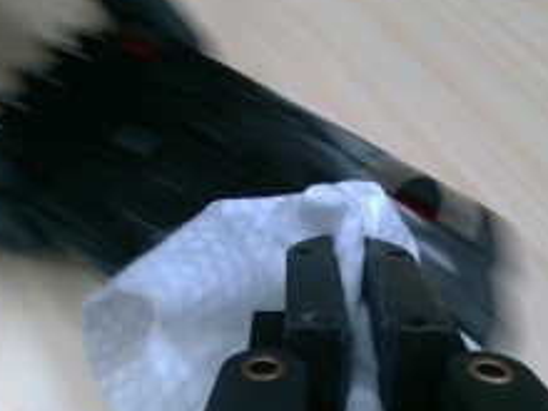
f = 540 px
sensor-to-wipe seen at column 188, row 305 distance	9.1 cm
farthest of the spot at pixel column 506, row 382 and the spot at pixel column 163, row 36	the spot at pixel column 163, row 36
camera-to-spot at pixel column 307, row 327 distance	7.1 cm
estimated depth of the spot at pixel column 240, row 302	9.4 cm
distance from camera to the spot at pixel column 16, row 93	13.4 cm
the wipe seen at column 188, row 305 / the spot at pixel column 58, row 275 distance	7.5 cm
